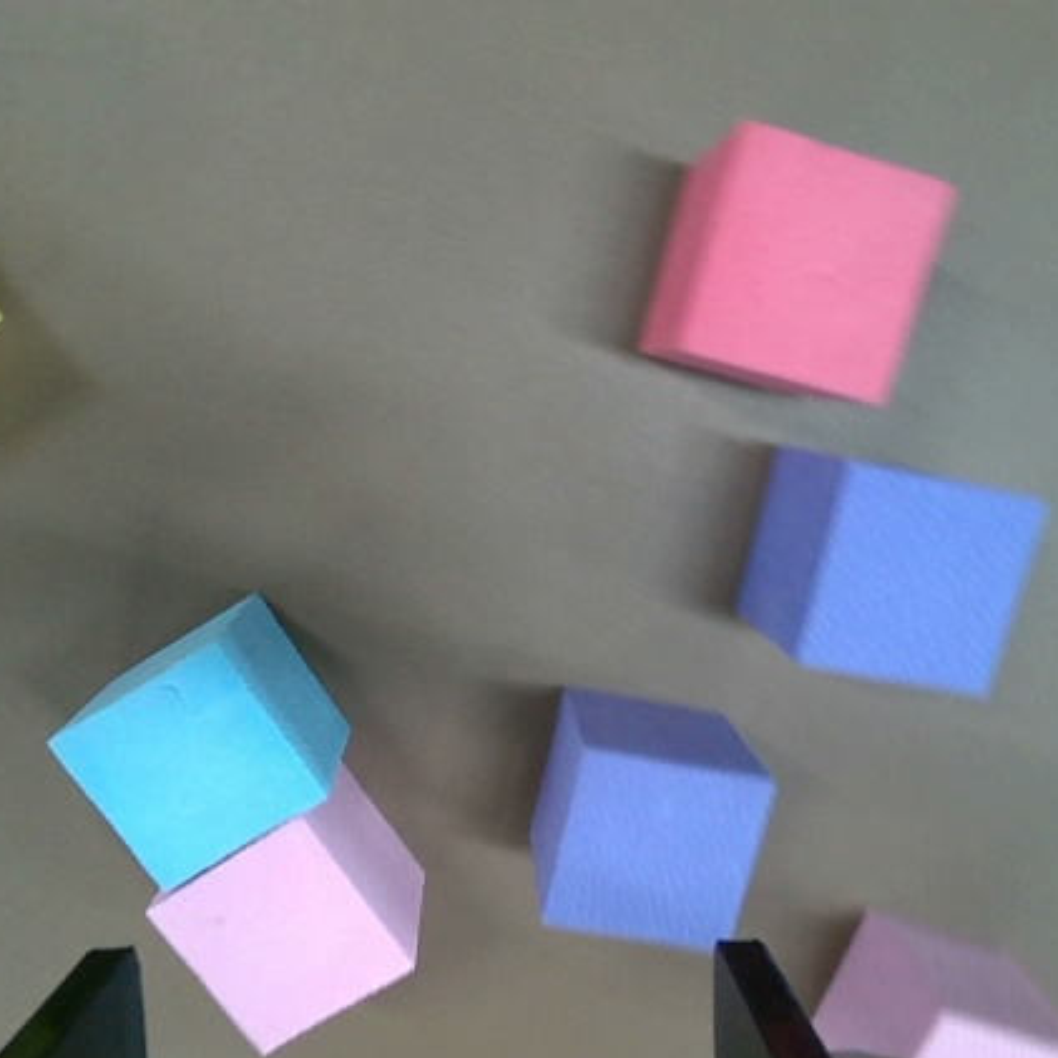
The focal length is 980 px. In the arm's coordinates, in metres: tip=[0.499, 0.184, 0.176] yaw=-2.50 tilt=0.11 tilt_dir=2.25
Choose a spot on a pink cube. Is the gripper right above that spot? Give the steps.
Pink cube: at (292, 910)
Going straight down, the gripper lands at: (455, 658)
Offset right in the image ≈ -0.050 m
Offset up in the image ≈ -0.064 m
Image right, in the arm's axes = (cos(yaw), sin(yaw)) = (cos(-2.50), sin(-2.50)) = (-0.801, -0.598)
Image up, in the arm's axes = (-sin(yaw), cos(yaw)) = (0.598, -0.801)
Move = offset right × image right + offset up × image up = -0.050 × (-0.801, -0.598) + (-0.064) × (0.598, -0.801) = (0.002, 0.081) m
Goal = tip + move = (0.499, 0.184) + (0.002, 0.081) = (0.501, 0.265) m
Length of the move = √(0.002² + 0.081²) = 0.081 m
Lined up (within 0.02 m)? 0.081 ≥ 0.02, so no
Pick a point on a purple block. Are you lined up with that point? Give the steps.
Purple block: at (652, 815)
Going straight down, the gripper lands at: (455, 658)
Offset right in the image ≈ 0.060 m
Offset up in the image ≈ -0.033 m
Image right, in the arm's axes = (cos(yaw), sin(yaw)) = (cos(-2.50), sin(-2.50)) = (-0.801, -0.598)
Image up, in the arm's axes = (-sin(yaw), cos(yaw)) = (0.598, -0.801)
Move = offset right × image right + offset up × image up = 0.060 × (-0.801, -0.598) + (-0.033) × (0.598, -0.801) = (-0.068, -0.009) m
Goal = tip + move = (0.499, 0.184) + (-0.068, -0.009) = (0.431, 0.175) m
Length of the move = √((-0.068)² + (-0.009)²) = 0.069 m
Lined up (within 0.02 m)? 0.069 ≥ 0.02, so no
